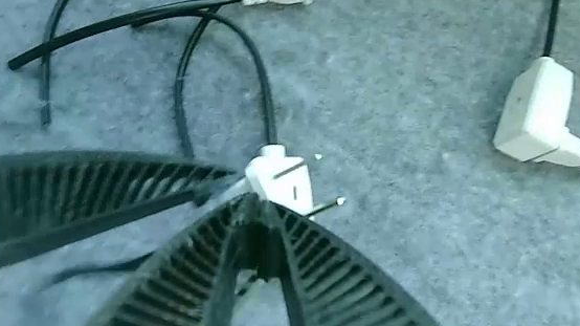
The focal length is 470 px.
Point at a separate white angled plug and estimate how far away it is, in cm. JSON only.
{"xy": [531, 134], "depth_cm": 20.9}
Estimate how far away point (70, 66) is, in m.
0.220
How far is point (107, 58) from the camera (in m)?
0.223
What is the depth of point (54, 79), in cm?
21.8
